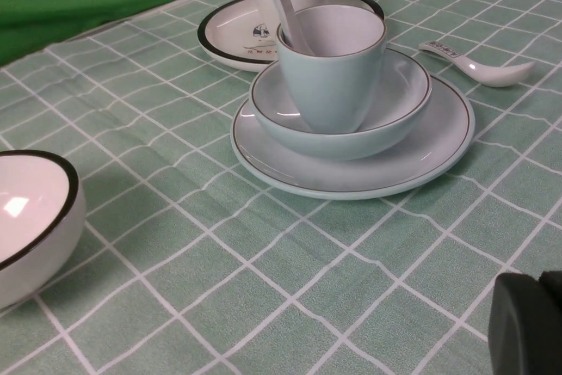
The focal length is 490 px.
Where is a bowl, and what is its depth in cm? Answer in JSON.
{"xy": [37, 196], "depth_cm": 29.9}
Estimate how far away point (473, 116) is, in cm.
36.3
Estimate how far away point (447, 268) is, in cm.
28.4
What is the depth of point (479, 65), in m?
0.441
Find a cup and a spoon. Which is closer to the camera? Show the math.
Cup: pixel (332, 77), depth ≈ 30.9 cm
Spoon: pixel (494, 76), depth ≈ 41.9 cm
Comparison: 30.9 < 41.9
Closer: cup
